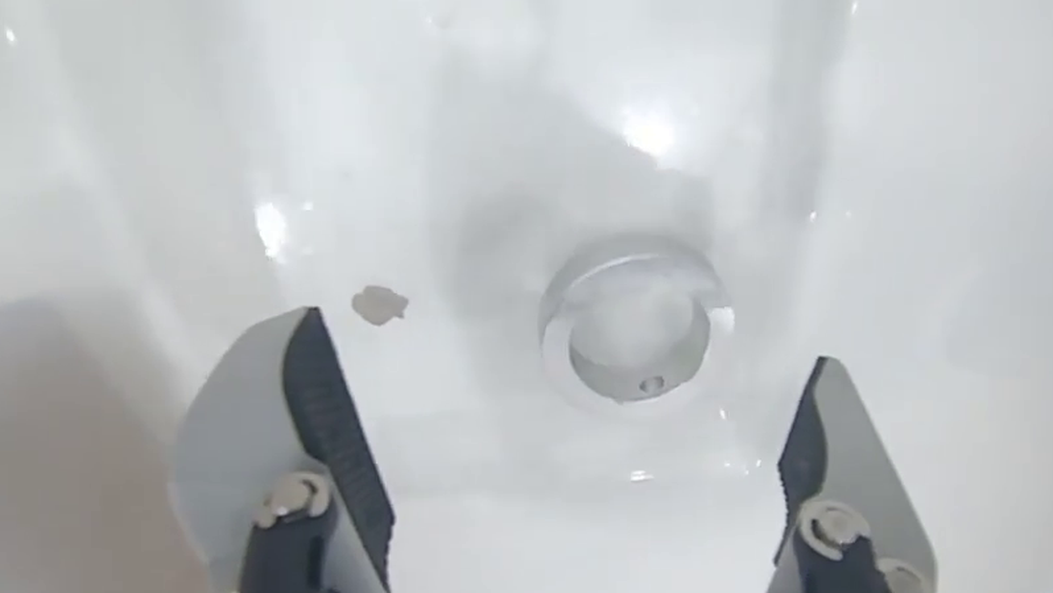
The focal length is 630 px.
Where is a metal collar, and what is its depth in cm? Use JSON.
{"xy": [630, 326], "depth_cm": 17.9}
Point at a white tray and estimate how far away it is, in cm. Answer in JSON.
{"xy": [95, 57], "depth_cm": 13.0}
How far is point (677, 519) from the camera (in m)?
0.226
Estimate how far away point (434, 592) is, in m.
0.240
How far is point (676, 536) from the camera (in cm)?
23.1
